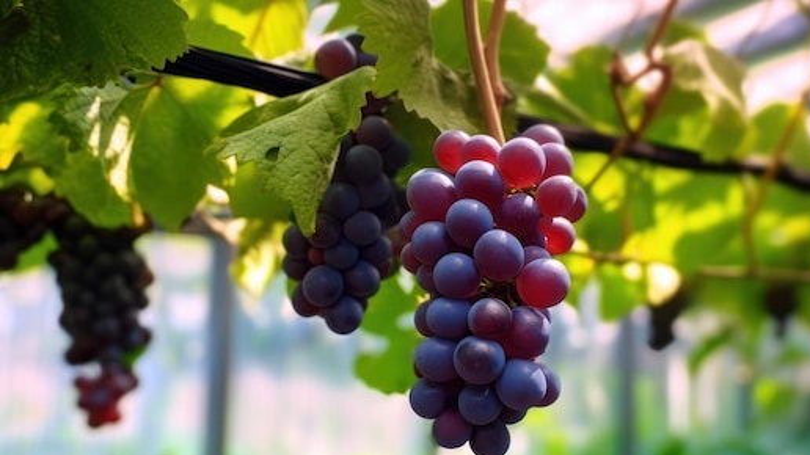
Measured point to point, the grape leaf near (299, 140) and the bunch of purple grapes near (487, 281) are one hundred twenty-two millimetres apart.
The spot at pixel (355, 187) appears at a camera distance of seven hundred eight millimetres.
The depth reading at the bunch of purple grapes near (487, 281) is six hundred ten millimetres.
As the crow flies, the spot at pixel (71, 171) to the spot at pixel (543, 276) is three hundred eighty-nine millimetres.
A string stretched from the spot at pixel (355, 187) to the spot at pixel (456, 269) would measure one hundred fifty-one millimetres.
